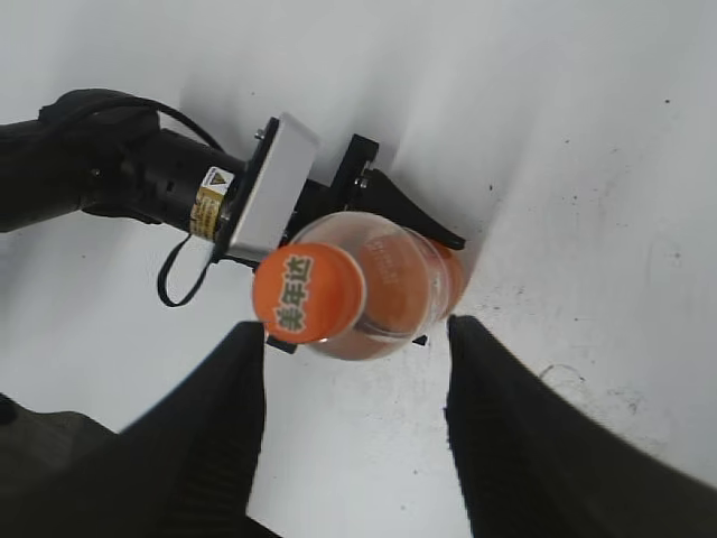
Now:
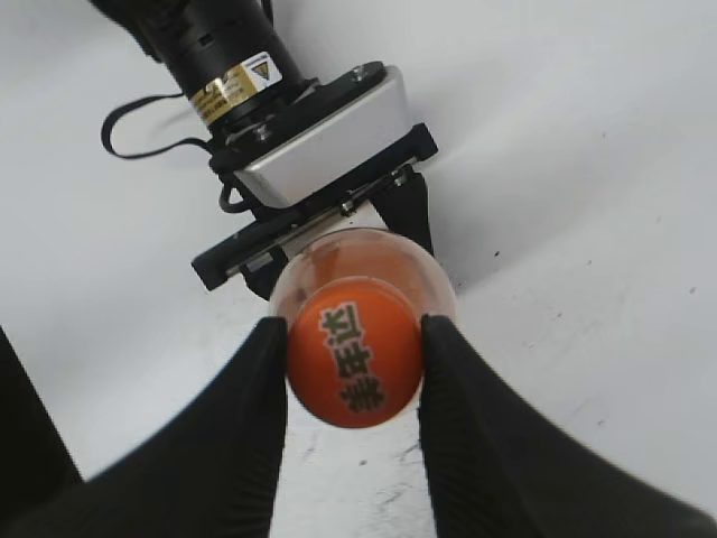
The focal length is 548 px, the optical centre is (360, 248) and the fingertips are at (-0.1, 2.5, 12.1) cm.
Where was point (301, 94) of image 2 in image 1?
[243, 175]
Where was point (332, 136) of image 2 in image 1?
[267, 185]
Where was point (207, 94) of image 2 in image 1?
[196, 220]
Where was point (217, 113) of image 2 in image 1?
[210, 228]
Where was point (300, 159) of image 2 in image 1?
[258, 214]
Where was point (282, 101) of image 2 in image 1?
[236, 189]
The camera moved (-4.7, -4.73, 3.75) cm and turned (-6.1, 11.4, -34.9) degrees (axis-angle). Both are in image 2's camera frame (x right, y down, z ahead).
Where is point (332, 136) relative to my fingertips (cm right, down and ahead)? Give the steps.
Same point in image 1: (267, 185)
Lens distortion: small
Without the rotation = (267, 185) rotated by (6.1, -11.4, 34.9) degrees = (229, 45)
Disparity in x = 229 − 332 = -103 px
Pixels from centre = 229 − 360 = -131 px
Depth = (focal length × move right − pixels from centre × move ahead) ÷ disparity = (548 × (-4.7) − (-131) × 3.75) ÷ (-103) = (-2575.6 − (-491.25)) ÷ (-103) = -2084.35 ÷ (-103) = 20.2 cm
Right of the camera = (x − centre x) × depth ÷ focal length = (332 − 360) × 20.2 ÷ 548 = -1.0 cm
Down from the camera = (y − centre y) × depth ÷ focal length = (136 − 248) × 20.2 ÷ 548 = -4.1 cm
From the fingertips = (right, down, depth) − fingertips = (-1.0, -4.1, 20.2) − (-0.1, 2.5, 12.1) = (-0.9, -6.6, 8.1) cm
Between the fingers? no
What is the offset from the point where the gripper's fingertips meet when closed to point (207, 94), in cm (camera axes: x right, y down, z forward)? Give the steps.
Same point in image 1: (196, 220)
Lens distortion: small
Without the rotation = (196, 220) rotated by (6.1, -11.4, 34.9) degrees = (140, 27)
Disparity in x = 140 − 207 = -67 px
Pixels from centre = 140 − 360 = -220 px
Depth = (focal length × move right − pixels from centre × move ahead) ÷ disparity = (548 × (-4.7) − (-220) × 3.75) ÷ (-67) = (-2575.6 − (-825)) ÷ (-67) = -1750.6 ÷ (-67) = 26.1 cm
Right of the camera = (x − centre x) × depth ÷ focal length = (207 − 360) × 26.1 ÷ 548 = -7.3 cm
Down from the camera = (y − centre y) × depth ÷ focal length = (94 − 248) × 26.1 ÷ 548 = -7.3 cm
From the fingertips = (right, down, depth) − fingertips = (-7.3, -7.3, 26.1) − (-0.1, 2.5, 12.1) = (-7.2, -9.8, 14.0) cm
Between the fingers? no
